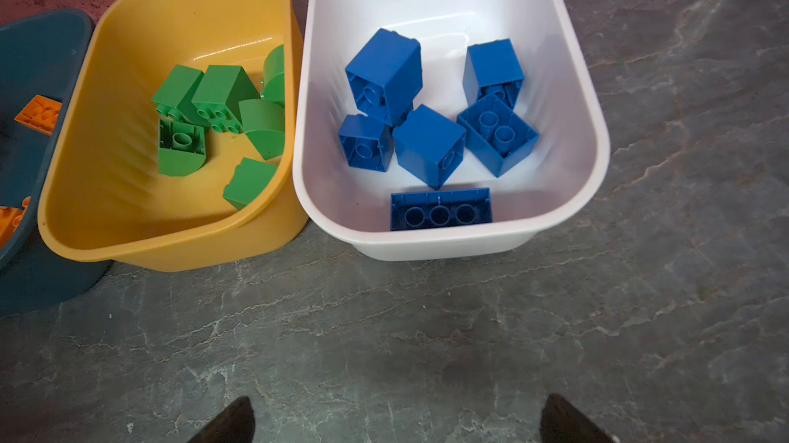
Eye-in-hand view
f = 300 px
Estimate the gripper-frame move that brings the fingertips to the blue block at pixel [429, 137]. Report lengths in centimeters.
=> Right 2.6 centimeters / up 6.0 centimeters / forward 14.4 centimeters
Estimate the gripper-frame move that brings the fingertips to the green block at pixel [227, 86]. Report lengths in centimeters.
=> Left 13.1 centimeters / up 8.9 centimeters / forward 20.9 centimeters
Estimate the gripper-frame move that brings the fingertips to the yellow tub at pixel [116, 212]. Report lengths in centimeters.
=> Left 20.3 centimeters / up 1.0 centimeters / forward 14.7 centimeters
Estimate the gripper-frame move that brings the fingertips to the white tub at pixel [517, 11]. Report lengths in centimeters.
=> Right 10.0 centimeters / up 13.8 centimeters / forward 22.1 centimeters
